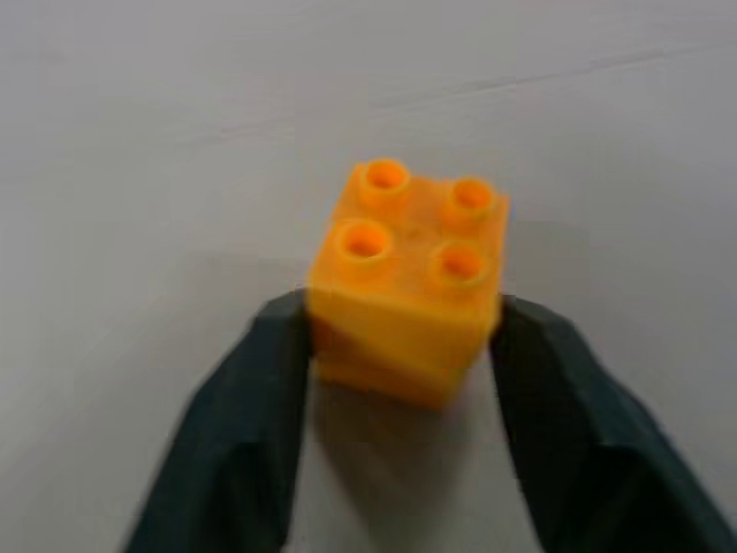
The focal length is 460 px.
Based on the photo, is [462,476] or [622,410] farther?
[462,476]

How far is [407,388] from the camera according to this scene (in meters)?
0.09

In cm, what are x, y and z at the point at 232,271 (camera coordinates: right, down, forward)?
(-3.4, -0.2, 11.3)

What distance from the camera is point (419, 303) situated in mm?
80

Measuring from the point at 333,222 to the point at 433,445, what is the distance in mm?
49

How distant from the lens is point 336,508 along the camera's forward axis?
0.09 meters

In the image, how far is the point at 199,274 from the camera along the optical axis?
11.3 cm

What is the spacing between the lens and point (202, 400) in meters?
0.07

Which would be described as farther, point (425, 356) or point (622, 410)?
point (425, 356)

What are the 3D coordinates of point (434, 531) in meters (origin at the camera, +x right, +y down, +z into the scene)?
(0.012, 0.047, 0.083)

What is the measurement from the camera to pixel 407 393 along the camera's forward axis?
94 millimetres

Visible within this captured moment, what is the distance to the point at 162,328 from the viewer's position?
10.4cm

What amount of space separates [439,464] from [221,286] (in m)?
0.06

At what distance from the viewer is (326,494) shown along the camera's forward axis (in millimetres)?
87

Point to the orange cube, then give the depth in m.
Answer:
(405,277), 0.083 m

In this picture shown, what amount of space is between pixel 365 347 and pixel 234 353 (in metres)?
0.03

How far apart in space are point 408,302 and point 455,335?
0.034ft
